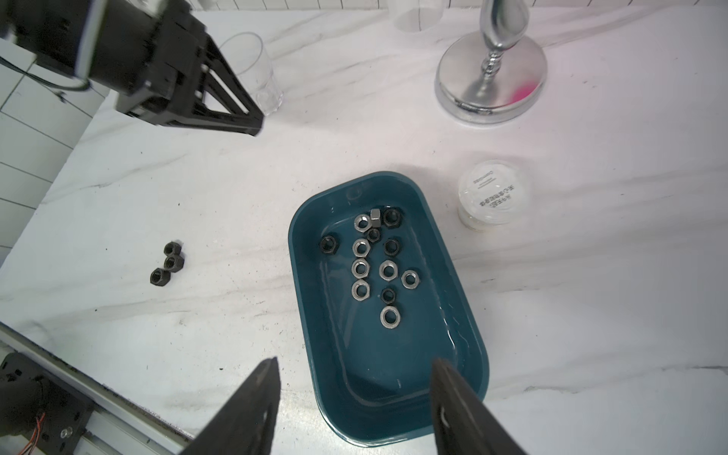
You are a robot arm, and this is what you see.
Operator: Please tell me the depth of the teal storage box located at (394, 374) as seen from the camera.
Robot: Roughly 291 mm
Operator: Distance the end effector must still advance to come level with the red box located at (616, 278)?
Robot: No red box in view
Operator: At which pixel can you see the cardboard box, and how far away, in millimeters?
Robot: Not in this picture
